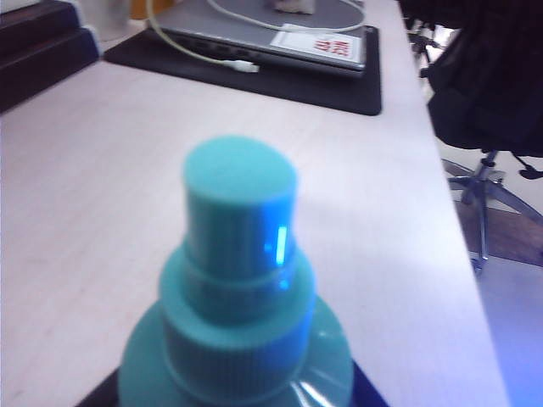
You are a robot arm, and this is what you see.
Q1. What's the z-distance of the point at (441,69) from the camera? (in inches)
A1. Looks like 47.0 in.

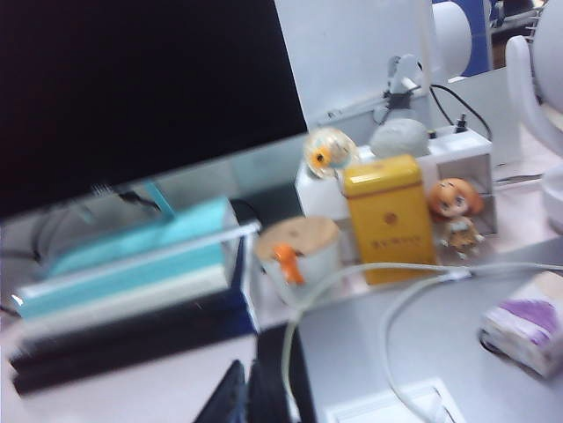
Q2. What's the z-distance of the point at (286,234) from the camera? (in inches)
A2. Looks like 18.9 in.

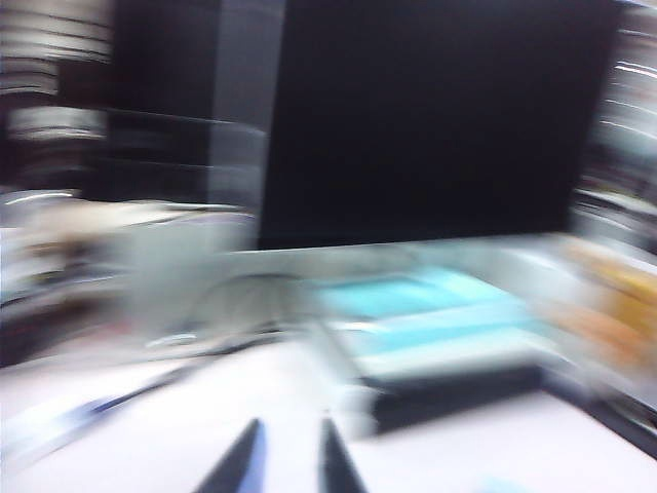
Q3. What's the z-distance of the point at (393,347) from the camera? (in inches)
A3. Looks like 20.1 in.

